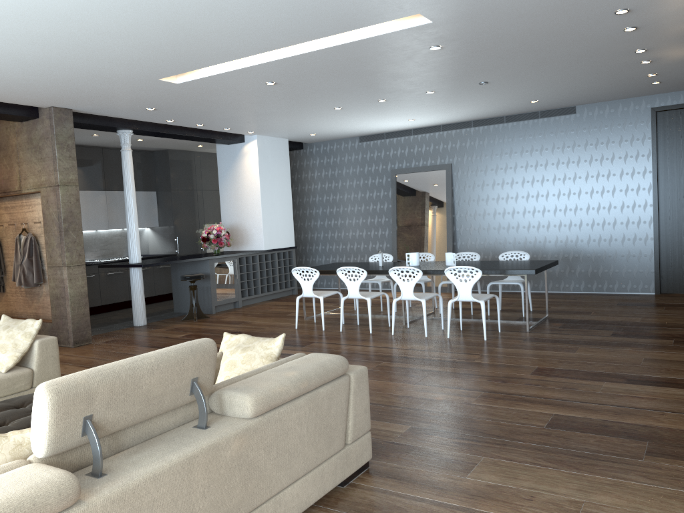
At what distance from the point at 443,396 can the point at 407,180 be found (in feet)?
22.6

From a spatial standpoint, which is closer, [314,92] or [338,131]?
[314,92]

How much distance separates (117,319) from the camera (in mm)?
9605

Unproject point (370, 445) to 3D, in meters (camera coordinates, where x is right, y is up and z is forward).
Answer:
(0.16, -1.07, 3.36)

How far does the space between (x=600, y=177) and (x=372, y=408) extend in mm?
6646

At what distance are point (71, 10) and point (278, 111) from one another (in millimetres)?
4420

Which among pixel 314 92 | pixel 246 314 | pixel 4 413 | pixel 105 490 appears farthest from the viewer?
pixel 246 314

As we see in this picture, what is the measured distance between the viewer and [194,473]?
2.22 meters

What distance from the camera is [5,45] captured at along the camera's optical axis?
4.86 metres

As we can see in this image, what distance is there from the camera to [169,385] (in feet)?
7.73

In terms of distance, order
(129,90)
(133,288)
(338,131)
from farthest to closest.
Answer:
1. (338,131)
2. (133,288)
3. (129,90)

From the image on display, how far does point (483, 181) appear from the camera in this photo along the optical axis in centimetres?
1029

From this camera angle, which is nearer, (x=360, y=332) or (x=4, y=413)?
(x=4, y=413)

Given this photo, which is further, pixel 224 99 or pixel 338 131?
pixel 338 131

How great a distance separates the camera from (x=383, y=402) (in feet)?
14.9

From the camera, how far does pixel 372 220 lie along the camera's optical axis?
454 inches

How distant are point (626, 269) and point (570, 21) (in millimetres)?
5301

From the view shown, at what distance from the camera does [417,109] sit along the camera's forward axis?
29.4ft

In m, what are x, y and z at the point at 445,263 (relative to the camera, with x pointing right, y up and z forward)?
(1.37, -0.09, 7.81)

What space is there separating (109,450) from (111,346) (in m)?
5.57

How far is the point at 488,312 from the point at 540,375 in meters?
3.02

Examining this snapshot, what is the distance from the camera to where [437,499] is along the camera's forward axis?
296cm

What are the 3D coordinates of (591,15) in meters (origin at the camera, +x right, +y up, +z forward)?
(2.09, 2.01, 4.95)
